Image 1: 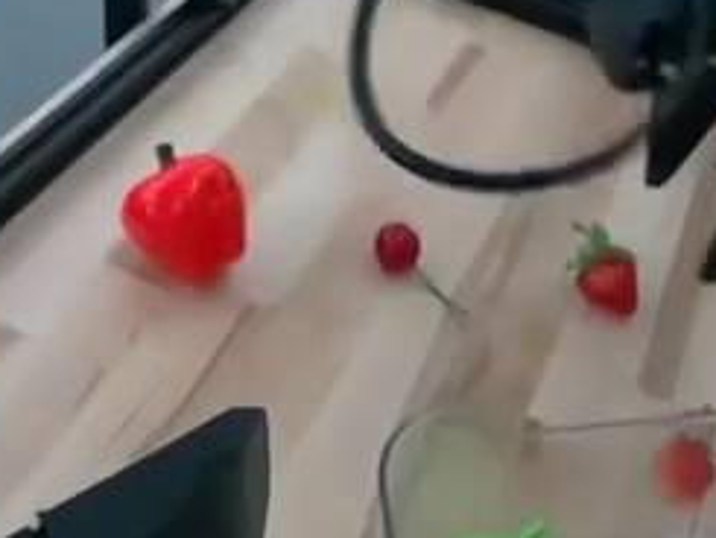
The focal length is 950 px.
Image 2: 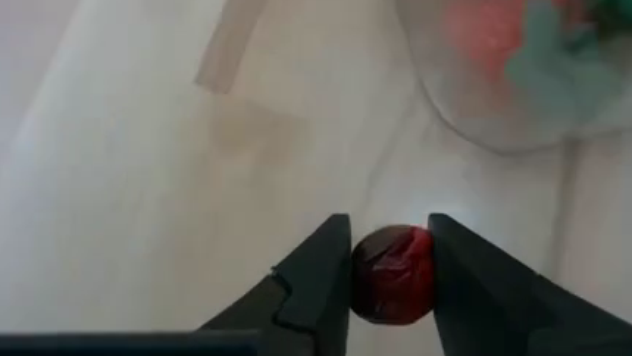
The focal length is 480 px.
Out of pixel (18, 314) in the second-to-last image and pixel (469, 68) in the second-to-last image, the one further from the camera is pixel (469, 68) in the second-to-last image.
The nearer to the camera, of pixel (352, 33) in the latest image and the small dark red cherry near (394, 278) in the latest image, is the small dark red cherry near (394, 278) in the latest image.
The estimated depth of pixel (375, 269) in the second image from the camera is 4 inches.
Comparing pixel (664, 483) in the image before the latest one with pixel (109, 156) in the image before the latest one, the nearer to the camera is pixel (664, 483) in the image before the latest one.
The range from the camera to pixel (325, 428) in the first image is 17 inches.
